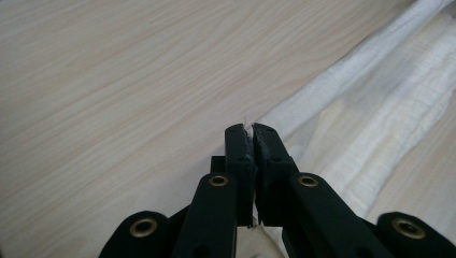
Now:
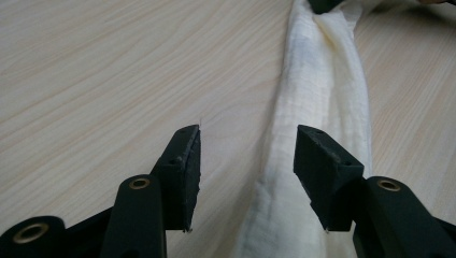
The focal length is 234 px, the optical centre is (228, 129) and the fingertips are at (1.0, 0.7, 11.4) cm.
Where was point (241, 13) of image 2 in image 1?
[275, 15]
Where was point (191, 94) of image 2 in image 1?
[226, 88]
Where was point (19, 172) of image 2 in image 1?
[79, 147]
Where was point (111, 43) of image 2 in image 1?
[156, 41]
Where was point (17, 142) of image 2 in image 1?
[78, 123]
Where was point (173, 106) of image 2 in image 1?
[209, 99]
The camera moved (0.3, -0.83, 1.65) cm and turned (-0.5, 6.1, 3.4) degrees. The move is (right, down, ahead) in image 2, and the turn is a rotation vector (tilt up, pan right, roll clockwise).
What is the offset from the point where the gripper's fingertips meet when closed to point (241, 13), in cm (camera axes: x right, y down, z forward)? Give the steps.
In image 1: (275, 15)
Lens distortion: small
Without the rotation = (275, 15) rotated by (0.5, -6.1, -3.4) degrees = (243, 12)
Shift in x = 243 - 241 = 2 px, too small to triangulate
Depth by eye ≈ 25.4 cm
Right of the camera = (x - centre x) * depth / focal length = (241 - 228) * 25.4 / 234 = 1.4 cm
Down from the camera = (y - centre y) * depth / focal length = (13 - 129) * 25.4 / 234 = -12.6 cm
From the fingertips = (right, down, depth) - fingertips = (1.4, -12.6, 25.4) - (1.0, 0.7, 11.4) = (0.4, -13.3, 14.0) cm
Between the fingers? no
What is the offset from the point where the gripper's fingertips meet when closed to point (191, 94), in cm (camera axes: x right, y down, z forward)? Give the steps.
In image 1: (226, 88)
Lens distortion: small
Without the rotation = (226, 88) rotated by (0.5, -6.1, -3.4) degrees = (198, 87)
Shift in x = 198 - 191 = 7 px, too small to triangulate
Depth by eye ≈ 19.4 cm
Right of the camera = (x - centre x) * depth / focal length = (191 - 228) * 19.4 / 234 = -3.1 cm
Down from the camera = (y - centre y) * depth / focal length = (94 - 129) * 19.4 / 234 = -2.9 cm
From the fingertips = (right, down, depth) - fingertips = (-3.1, -2.9, 19.4) - (1.0, 0.7, 11.4) = (-4.1, -3.6, 8.0) cm
Between the fingers? no
